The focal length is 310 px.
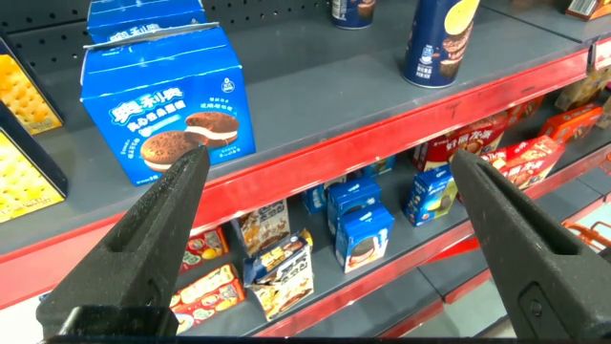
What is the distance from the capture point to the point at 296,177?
0.302 metres

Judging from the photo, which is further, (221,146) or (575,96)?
(575,96)

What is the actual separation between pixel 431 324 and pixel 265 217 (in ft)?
2.528

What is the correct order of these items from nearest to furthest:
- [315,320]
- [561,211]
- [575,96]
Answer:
1. [315,320]
2. [575,96]
3. [561,211]

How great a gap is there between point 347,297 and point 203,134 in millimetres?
501

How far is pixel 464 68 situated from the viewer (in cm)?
39.2

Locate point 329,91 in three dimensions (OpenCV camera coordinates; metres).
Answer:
(0.027, -0.098, 0.361)

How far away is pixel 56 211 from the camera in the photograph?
246 millimetres

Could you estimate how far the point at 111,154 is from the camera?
294mm

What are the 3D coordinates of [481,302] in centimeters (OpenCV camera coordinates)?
(60.9, 44.1, 107.7)

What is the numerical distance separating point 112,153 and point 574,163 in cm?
105.7

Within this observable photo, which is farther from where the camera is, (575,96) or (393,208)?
(575,96)

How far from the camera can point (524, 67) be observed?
39.7cm

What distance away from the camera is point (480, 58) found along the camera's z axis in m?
0.410

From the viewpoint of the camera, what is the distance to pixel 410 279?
1.012 meters

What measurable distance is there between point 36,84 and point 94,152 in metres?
0.090

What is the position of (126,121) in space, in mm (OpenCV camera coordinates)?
(-130, -39, 223)

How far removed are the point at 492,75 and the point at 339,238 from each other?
0.372 metres

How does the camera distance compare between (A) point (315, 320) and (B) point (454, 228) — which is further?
(B) point (454, 228)

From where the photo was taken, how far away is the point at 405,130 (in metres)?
0.342

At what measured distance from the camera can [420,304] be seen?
0.968 meters

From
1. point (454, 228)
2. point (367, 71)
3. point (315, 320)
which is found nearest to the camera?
point (367, 71)

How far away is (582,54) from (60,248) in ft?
2.139
